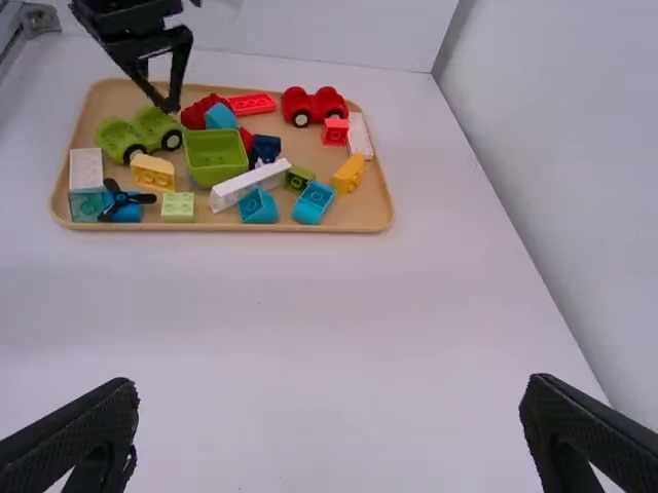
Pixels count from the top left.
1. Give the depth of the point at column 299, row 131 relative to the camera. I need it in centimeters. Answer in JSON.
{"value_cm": 57.4}
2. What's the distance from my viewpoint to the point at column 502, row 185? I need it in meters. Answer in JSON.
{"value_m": 0.610}
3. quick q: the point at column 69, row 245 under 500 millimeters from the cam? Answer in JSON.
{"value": true}
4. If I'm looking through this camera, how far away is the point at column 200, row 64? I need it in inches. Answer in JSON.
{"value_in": 25.1}
